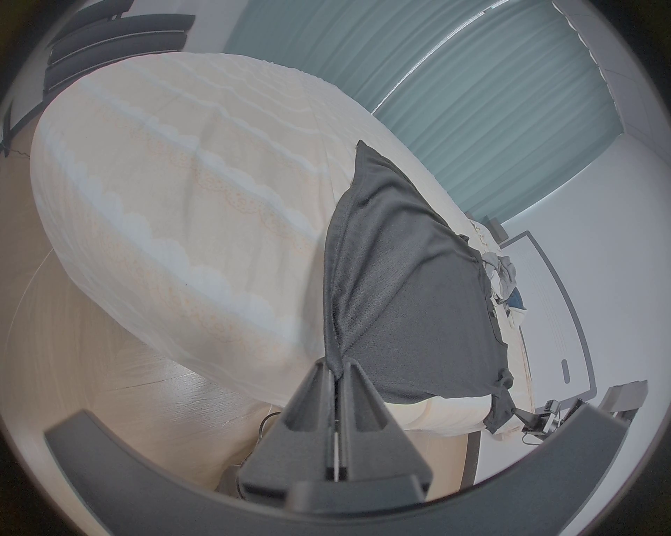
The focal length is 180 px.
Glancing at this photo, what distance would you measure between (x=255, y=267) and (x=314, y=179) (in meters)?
0.117

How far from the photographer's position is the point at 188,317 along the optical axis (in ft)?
0.279

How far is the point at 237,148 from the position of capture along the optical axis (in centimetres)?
13.2

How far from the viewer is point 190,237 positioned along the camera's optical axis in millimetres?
89

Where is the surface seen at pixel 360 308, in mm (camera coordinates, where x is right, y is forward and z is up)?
(19, 133, -30)

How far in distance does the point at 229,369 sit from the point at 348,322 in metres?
0.090

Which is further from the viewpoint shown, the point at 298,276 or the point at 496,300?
the point at 496,300

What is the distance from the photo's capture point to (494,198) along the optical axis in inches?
55.06

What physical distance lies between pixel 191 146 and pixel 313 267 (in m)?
0.141

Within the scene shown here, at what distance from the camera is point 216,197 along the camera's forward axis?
105 mm

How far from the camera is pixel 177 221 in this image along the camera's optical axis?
8.6cm

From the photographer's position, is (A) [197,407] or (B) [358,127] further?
(B) [358,127]

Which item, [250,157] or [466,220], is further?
[466,220]

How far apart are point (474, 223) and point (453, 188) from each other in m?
0.424

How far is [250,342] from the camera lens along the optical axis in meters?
0.097

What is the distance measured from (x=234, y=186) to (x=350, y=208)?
106 mm

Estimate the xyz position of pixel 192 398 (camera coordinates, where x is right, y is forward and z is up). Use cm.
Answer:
(-34.0, 30.2, -31.2)

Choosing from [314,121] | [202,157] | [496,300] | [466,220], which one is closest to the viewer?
[202,157]

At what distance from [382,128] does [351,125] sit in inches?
21.30

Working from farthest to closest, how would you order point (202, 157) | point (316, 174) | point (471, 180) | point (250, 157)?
1. point (471, 180)
2. point (316, 174)
3. point (250, 157)
4. point (202, 157)

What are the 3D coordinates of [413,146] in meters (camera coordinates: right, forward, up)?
(0.683, 1.314, 1.059)

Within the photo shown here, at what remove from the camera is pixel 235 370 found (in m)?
0.105

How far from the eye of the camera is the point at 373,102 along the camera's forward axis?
3.710 feet
